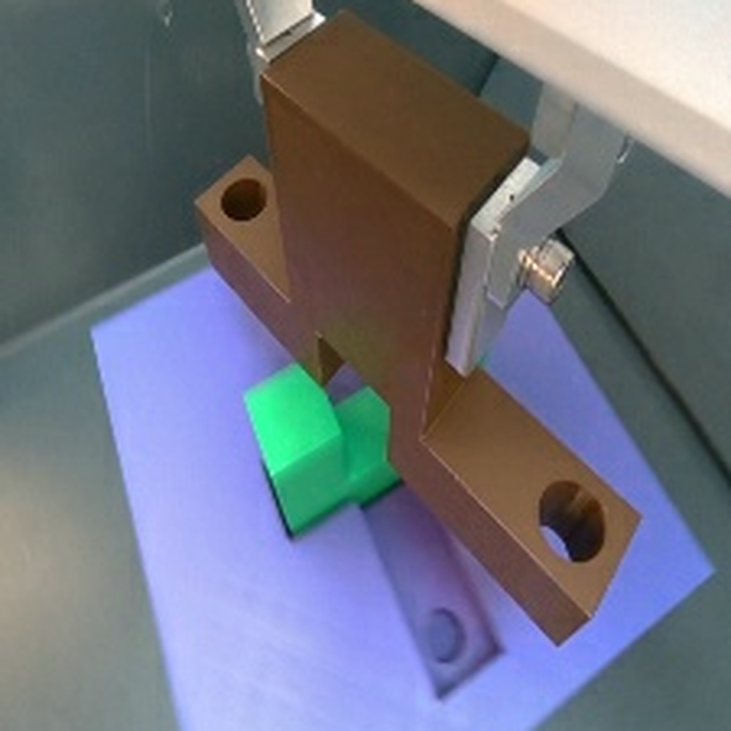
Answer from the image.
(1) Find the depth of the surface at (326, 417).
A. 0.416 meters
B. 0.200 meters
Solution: B.
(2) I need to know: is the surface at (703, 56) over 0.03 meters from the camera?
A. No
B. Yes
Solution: B.
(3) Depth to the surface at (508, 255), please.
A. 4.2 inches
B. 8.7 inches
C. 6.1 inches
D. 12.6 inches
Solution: A.
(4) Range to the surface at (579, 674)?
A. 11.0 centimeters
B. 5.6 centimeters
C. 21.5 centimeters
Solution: C.
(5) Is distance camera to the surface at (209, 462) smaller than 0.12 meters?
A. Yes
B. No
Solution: B.
